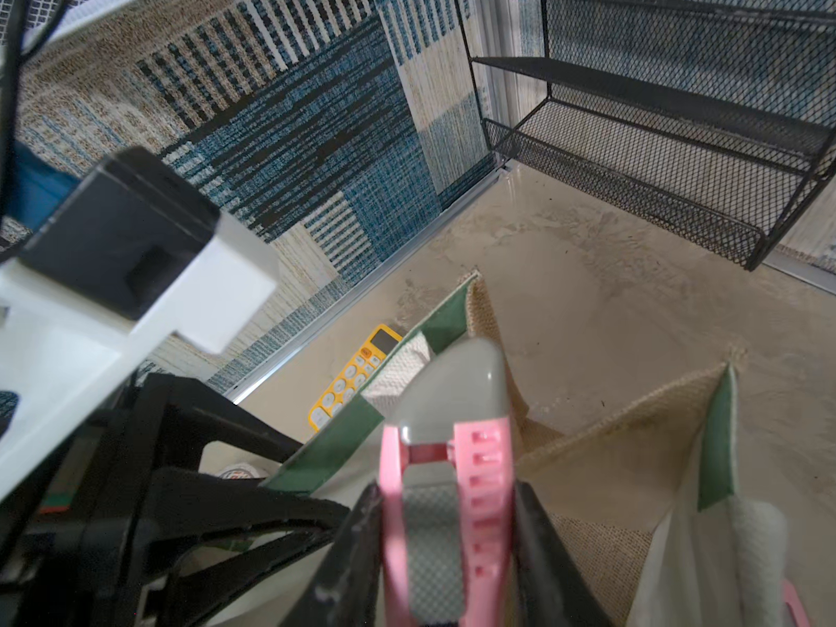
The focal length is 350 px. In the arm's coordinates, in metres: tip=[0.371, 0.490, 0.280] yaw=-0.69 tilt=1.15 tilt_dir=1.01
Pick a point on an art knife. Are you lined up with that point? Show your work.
Art knife: at (484, 462)
Where the gripper would land, going straight down: (446, 511)
Gap right in the picture ≈ 0.013 m
Gap up in the picture ≈ 0.008 m
Picture right, in the arm's axes = (cos(yaw), sin(yaw)) = (cos(-0.69), sin(-0.69)) = (0.771, -0.637)
Picture up, in the arm's axes = (-sin(yaw), cos(yaw)) = (0.637, 0.771)
Move = gap right · picture right + gap up · picture up = 0.013 · (0.771, -0.637) + 0.008 · (0.637, 0.771) = (0.015, -0.002) m
Target = tip + move = (0.371, 0.490) + (0.015, -0.002) = (0.386, 0.488) m
Length of the move = √(0.015² + (-0.002)²) = 0.015 m
Lined up (within 0.02 m)? 0.015 < 0.02, so yes
